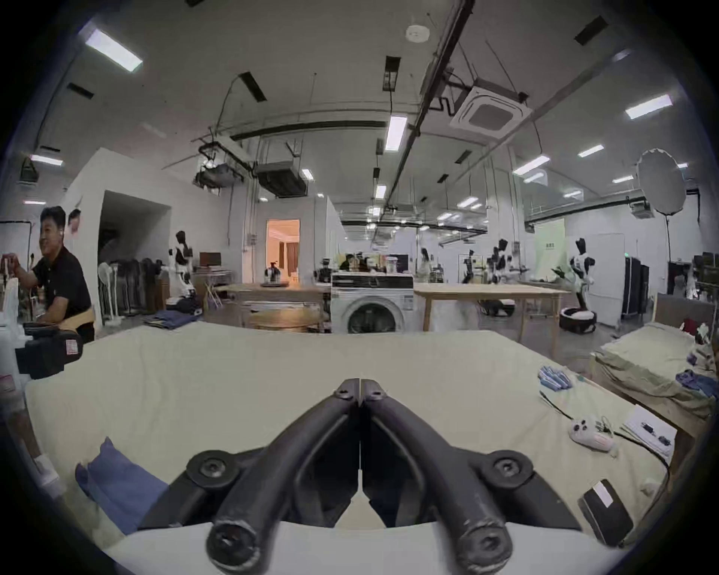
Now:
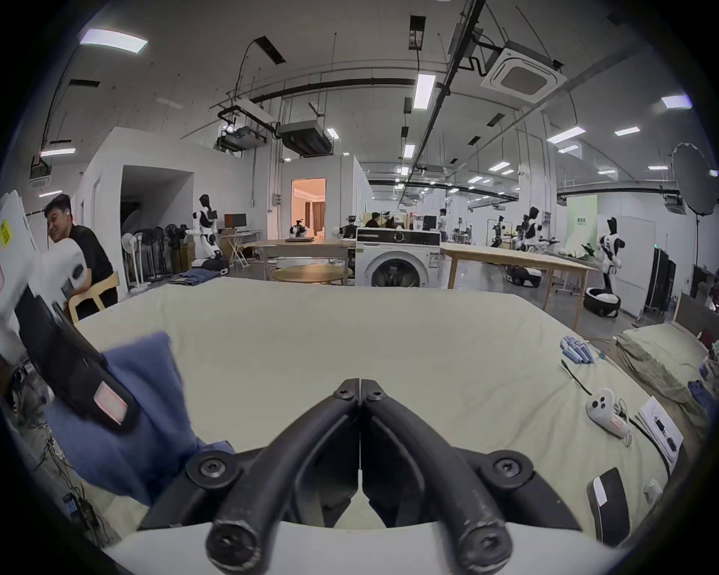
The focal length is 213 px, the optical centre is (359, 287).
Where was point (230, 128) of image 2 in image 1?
[210, 164]
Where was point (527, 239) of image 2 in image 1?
[498, 270]
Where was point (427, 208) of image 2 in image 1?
[398, 246]
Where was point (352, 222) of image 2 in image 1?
[326, 266]
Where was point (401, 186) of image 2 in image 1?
[373, 226]
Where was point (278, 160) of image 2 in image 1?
[254, 200]
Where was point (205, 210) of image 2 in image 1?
[180, 247]
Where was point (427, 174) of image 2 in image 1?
[398, 213]
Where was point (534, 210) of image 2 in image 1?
[503, 242]
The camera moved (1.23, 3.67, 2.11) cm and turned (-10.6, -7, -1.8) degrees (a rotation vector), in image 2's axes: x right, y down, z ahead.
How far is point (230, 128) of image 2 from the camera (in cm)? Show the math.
In image 1: (210, 164)
Lens distortion: too large to triangulate
Depth ≈ 387.0 cm
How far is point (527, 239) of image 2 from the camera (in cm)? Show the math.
In image 1: (498, 270)
Lens distortion: too large to triangulate
Depth ≈ 320.4 cm
